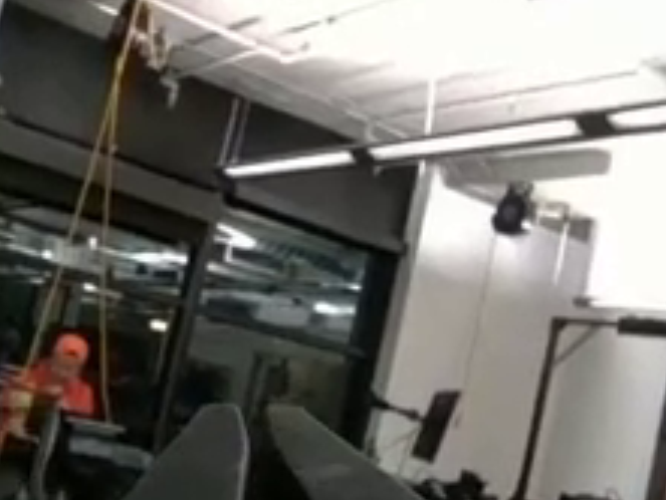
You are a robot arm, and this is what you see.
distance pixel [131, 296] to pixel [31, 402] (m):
0.55
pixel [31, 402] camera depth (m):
2.25
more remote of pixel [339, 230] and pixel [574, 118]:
pixel [339, 230]
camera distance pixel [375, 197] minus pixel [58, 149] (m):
0.66
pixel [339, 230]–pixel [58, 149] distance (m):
0.96
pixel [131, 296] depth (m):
2.72
